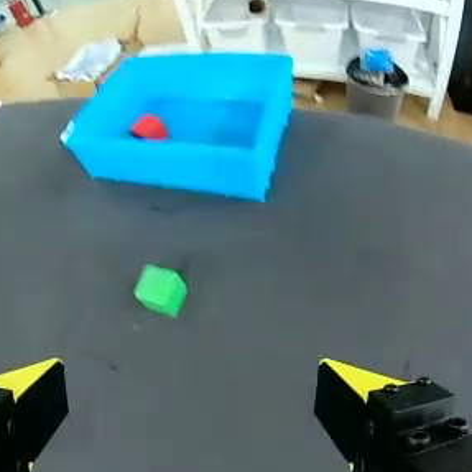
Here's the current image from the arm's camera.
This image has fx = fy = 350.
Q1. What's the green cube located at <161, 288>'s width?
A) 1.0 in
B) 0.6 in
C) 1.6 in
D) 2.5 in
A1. C)

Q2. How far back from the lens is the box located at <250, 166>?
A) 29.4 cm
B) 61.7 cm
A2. A)

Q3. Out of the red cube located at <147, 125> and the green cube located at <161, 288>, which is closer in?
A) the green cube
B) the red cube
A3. A)

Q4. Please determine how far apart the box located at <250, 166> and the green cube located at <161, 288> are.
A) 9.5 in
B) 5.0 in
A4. B)

